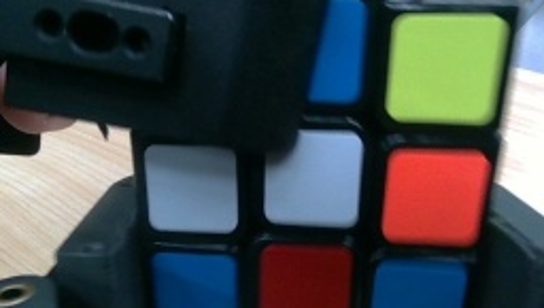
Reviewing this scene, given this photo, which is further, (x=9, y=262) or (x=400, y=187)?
(x=9, y=262)

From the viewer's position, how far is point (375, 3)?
0.206ft

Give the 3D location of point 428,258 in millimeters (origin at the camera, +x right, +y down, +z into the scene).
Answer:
(27, 18, 79)

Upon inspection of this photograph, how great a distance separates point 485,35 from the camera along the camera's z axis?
6.3 cm

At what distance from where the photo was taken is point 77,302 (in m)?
0.067

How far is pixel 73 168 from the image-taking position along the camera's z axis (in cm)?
30.8

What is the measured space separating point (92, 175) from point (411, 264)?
261mm

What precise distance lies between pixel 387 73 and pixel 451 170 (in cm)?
1.8

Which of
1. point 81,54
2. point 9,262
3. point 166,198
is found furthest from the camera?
point 9,262

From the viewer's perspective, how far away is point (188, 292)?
0.253ft

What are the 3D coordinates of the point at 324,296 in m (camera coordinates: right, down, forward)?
(0.010, 0.028, 0.091)

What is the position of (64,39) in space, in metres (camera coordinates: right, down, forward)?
(-0.023, -0.013, 0.052)

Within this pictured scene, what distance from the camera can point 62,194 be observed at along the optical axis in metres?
0.285

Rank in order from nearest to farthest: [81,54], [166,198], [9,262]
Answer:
[81,54], [166,198], [9,262]

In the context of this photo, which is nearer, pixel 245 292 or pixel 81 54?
pixel 81 54

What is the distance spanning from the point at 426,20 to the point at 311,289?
52 millimetres

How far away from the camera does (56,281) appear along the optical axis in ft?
0.220

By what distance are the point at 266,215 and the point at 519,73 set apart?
468 mm

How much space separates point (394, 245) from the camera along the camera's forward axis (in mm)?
89

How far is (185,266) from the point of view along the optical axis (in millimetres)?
76

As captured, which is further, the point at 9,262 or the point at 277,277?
the point at 9,262
